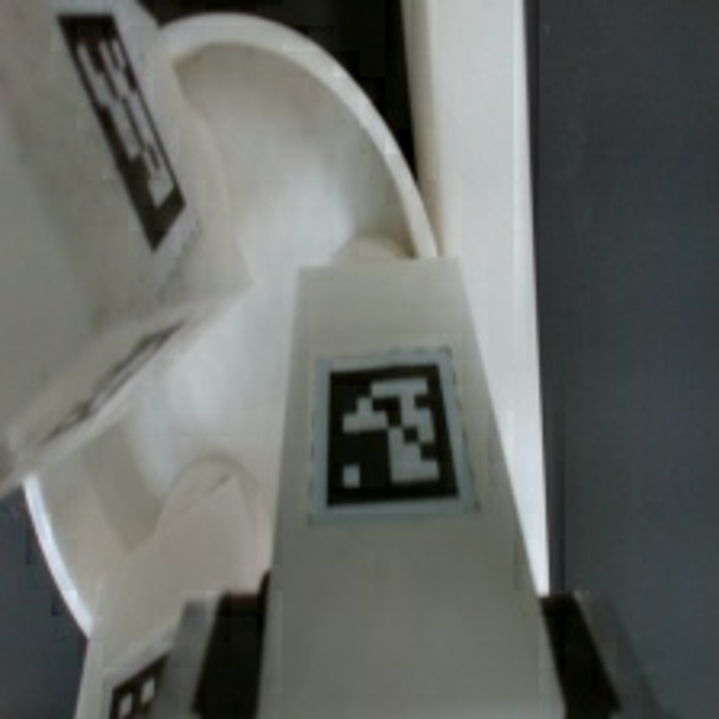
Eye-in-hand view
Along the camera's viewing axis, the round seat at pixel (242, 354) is 138 mm out.
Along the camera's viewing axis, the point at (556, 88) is 141 mm out.
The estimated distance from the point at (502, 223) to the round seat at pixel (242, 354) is 70 mm.
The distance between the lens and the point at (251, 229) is 132 mm.
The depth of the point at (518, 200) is 113 mm.
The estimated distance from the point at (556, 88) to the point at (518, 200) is 40 mm.
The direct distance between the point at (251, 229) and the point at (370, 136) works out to 37 mm.
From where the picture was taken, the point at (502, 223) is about 114 mm away.
